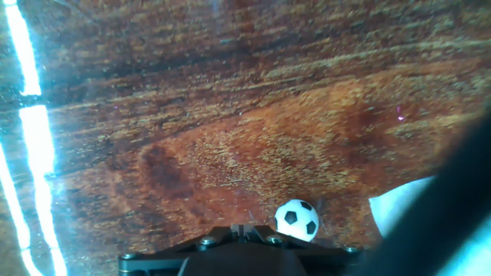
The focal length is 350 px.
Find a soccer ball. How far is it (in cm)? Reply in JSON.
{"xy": [295, 217], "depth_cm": 27.0}
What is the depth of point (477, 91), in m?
0.297
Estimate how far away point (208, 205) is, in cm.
30.1
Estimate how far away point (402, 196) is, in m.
0.302
